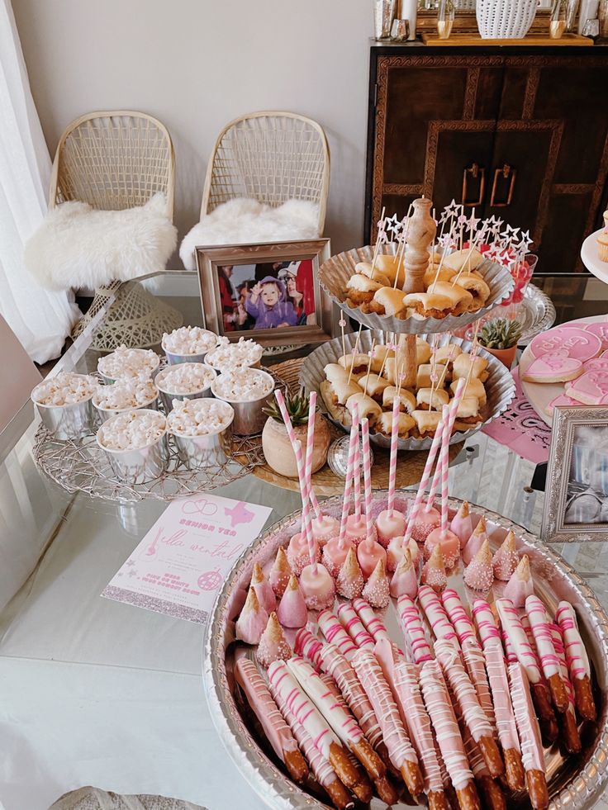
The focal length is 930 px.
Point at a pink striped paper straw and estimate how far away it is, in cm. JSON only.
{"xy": [306, 507], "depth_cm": 100.3}
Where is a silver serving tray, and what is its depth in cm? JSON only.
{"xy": [334, 351], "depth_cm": 136.4}
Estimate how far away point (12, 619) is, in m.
1.036
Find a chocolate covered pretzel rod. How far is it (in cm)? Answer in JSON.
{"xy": [389, 719], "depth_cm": 87.2}
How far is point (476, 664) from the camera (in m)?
0.916
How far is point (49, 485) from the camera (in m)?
1.201
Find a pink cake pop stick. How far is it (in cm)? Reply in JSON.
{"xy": [294, 441], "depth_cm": 96.8}
